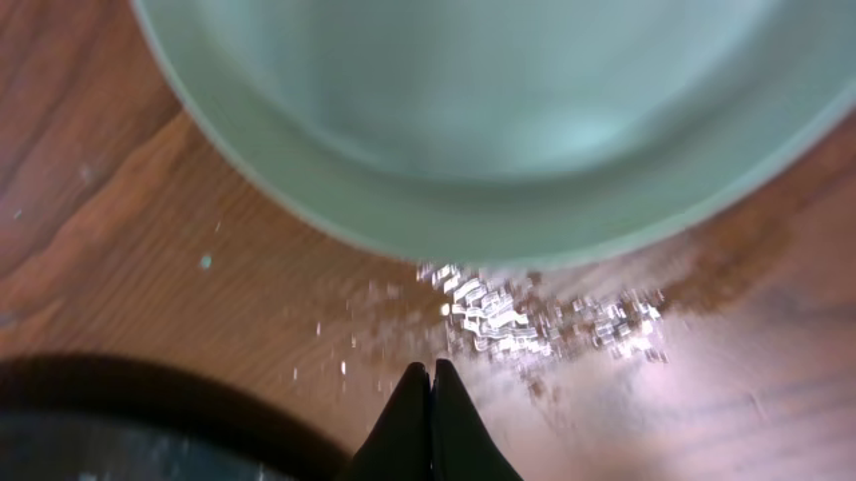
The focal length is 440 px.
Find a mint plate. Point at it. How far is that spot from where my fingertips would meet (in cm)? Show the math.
Where the fingertips would meet: at (423, 398), depth ≈ 9.5 cm
Mint plate: at (495, 120), depth ≈ 14.6 cm
Ahead = object depth − fingertip depth = 14.6 − 9.5 = 5.1 cm
Right of the fingertips ≈ 2.4 cm
Down from the fingertips ≈ -7.5 cm
Distance = √(ahead² + right² + down²) = √(5.1² + 2.4² + (-7.5)²) = 9.4 cm
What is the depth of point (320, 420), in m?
0.21
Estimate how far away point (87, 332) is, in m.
0.21
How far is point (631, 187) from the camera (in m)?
0.14
